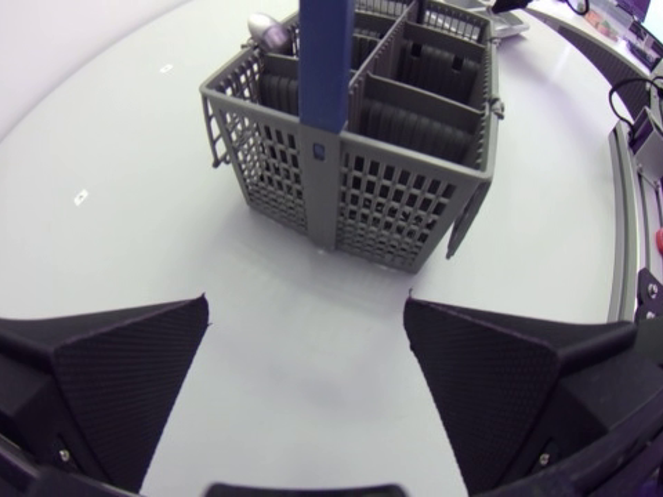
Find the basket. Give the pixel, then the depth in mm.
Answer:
(358, 152), 130 mm

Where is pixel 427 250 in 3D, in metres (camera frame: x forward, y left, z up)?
(0.181, -0.057, -0.002)

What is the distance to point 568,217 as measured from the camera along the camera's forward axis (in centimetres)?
25.0

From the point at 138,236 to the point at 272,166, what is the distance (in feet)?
0.482

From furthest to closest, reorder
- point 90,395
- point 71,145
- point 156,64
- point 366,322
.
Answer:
1. point 156,64
2. point 71,145
3. point 366,322
4. point 90,395

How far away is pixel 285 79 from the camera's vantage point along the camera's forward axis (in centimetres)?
17.3

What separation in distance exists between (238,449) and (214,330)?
0.084m

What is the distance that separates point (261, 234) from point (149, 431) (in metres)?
0.184

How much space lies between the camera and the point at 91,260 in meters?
0.218

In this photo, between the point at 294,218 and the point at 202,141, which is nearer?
the point at 294,218

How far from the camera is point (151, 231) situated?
233mm

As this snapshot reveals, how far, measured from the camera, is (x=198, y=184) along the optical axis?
25.6 cm

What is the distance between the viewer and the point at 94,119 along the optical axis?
0.306m

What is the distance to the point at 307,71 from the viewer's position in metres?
0.099

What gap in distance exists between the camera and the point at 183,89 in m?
0.323

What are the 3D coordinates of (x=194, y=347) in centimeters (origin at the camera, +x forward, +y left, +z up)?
(9.3, 4.5, -3.3)

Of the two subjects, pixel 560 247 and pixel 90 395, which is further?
pixel 560 247

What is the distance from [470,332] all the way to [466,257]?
0.178 meters
